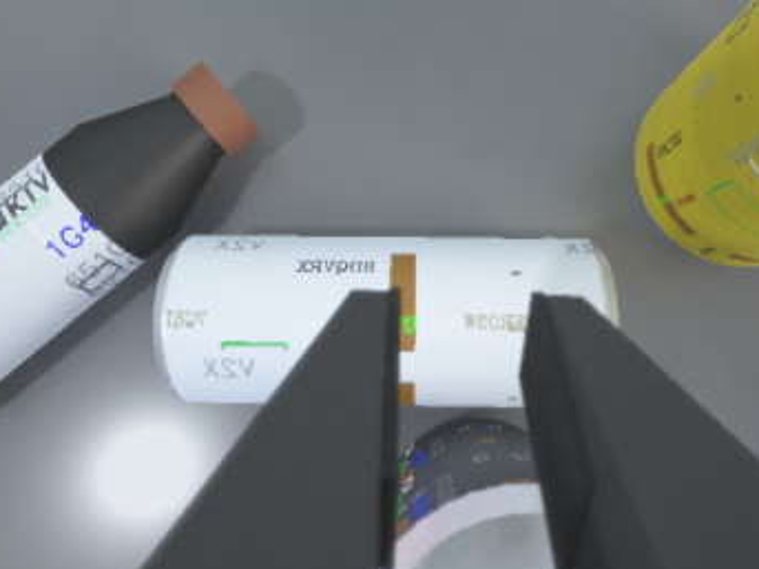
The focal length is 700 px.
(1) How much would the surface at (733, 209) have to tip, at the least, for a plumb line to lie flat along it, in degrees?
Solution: 0
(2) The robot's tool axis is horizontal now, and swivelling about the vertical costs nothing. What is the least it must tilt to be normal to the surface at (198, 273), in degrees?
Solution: 62
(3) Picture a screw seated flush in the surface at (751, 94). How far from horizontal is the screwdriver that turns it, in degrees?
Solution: 0
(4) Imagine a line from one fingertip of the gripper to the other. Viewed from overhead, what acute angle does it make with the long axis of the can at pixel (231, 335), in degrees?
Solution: 1
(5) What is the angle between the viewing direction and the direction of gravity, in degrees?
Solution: 6
